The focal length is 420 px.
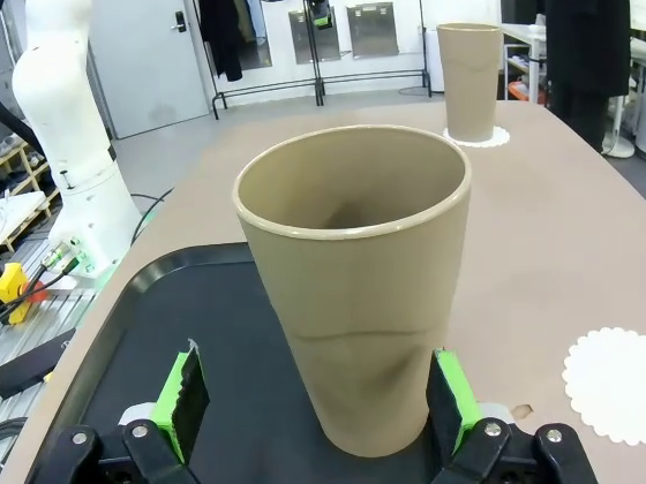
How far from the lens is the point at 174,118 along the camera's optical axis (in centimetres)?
386.4

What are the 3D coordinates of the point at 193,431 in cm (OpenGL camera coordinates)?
(-3.8, -5.7, -11.2)

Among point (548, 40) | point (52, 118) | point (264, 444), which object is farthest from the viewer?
point (548, 40)

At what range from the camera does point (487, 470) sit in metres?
0.075

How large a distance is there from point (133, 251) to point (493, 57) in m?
0.487

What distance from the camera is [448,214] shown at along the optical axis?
0.120m

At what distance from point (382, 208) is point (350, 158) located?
28mm

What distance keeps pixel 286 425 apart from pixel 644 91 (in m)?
3.075

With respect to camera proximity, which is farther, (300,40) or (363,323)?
(300,40)

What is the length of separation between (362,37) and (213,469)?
3.847 meters

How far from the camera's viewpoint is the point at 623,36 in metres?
1.366

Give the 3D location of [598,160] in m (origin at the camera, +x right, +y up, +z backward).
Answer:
(0.367, 0.109, -0.468)

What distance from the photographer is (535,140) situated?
0.533 metres

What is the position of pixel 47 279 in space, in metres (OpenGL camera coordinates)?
(-0.452, -0.061, -0.584)

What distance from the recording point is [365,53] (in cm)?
357.7

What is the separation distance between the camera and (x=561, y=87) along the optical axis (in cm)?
173.5

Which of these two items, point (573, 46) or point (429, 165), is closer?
point (429, 165)

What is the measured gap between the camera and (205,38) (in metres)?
3.412

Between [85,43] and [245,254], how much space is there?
0.474 meters

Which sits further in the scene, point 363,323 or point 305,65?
point 305,65

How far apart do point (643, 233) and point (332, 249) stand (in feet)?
1.266

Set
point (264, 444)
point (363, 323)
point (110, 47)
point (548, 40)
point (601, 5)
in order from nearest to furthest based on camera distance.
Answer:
1. point (363, 323)
2. point (264, 444)
3. point (601, 5)
4. point (548, 40)
5. point (110, 47)

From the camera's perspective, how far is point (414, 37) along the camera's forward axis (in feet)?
11.394
